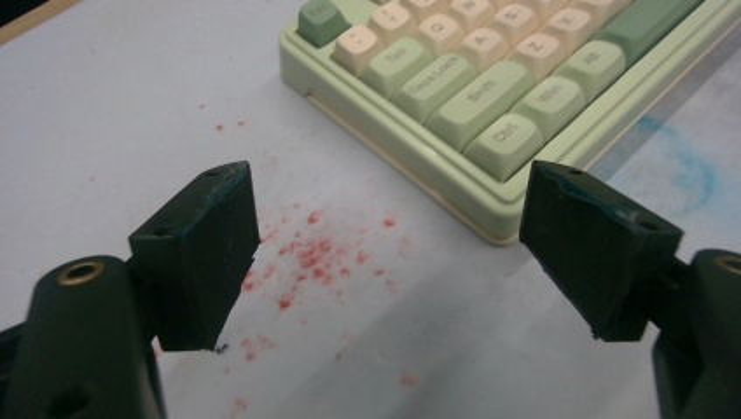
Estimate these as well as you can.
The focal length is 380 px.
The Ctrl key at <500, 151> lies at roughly 4.8 in from the camera.
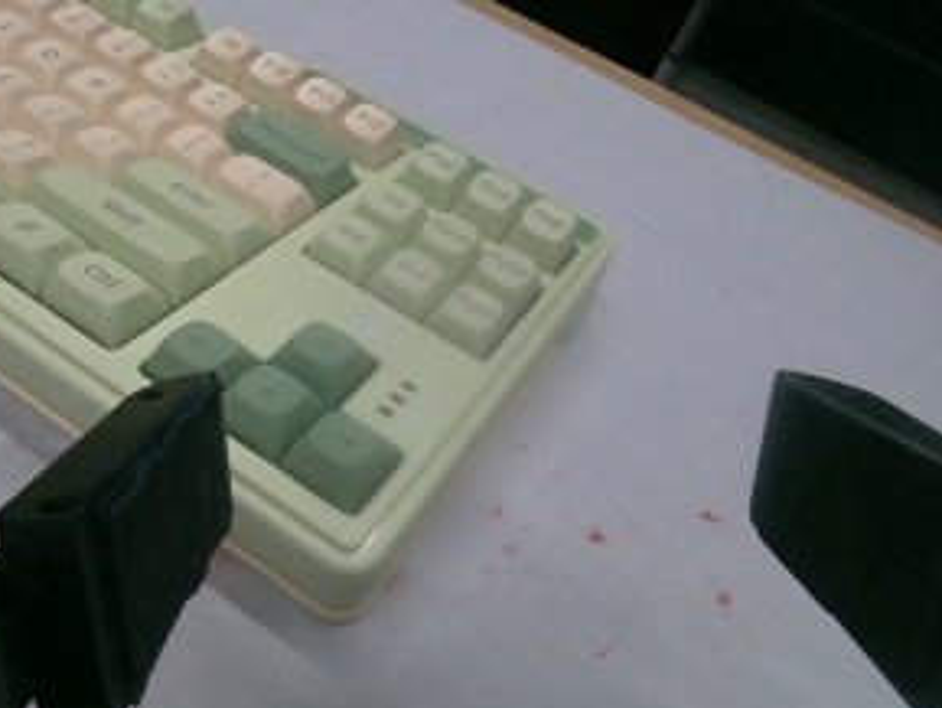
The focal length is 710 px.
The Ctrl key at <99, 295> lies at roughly 6.1 in from the camera.
